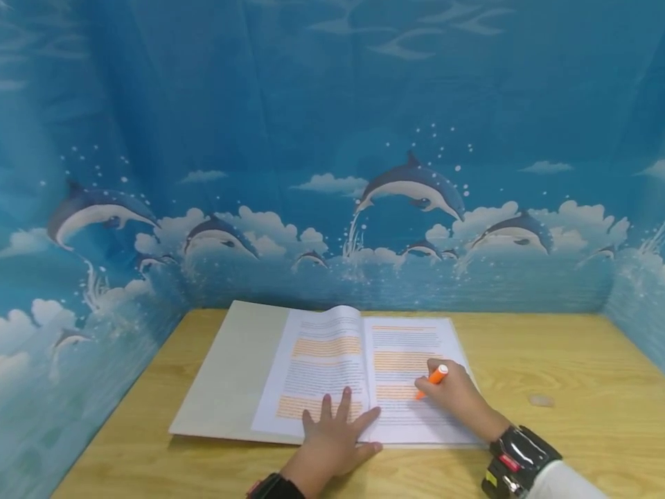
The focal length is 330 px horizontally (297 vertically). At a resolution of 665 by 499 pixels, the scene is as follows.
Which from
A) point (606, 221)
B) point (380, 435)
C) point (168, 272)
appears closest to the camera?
point (380, 435)

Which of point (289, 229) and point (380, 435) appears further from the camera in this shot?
point (289, 229)

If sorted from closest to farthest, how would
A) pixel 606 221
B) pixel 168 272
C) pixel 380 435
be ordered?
pixel 380 435 → pixel 606 221 → pixel 168 272

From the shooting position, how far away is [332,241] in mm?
655

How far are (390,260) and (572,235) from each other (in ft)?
1.135

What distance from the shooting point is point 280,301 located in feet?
2.580

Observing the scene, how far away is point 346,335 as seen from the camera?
669 millimetres

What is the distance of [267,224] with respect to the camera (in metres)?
0.647

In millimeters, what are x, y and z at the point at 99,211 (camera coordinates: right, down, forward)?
(-388, -71, 570)

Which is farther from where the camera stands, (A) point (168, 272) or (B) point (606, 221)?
(A) point (168, 272)

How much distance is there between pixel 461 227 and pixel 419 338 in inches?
10.77

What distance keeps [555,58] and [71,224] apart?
0.758 metres

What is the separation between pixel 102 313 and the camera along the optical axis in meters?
0.579

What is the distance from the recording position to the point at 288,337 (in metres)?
0.678

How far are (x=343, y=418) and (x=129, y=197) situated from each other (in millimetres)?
563

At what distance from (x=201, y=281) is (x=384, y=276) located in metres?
0.416

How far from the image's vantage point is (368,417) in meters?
0.537

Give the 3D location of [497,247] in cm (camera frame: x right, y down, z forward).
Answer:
(32.9, -0.4, 63.8)

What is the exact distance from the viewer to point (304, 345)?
660 mm

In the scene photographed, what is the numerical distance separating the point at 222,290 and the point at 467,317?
58.1 cm

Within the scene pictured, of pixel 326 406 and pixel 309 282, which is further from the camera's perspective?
pixel 309 282

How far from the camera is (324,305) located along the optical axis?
78.3cm

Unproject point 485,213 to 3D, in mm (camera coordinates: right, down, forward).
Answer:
(280, -73, 588)
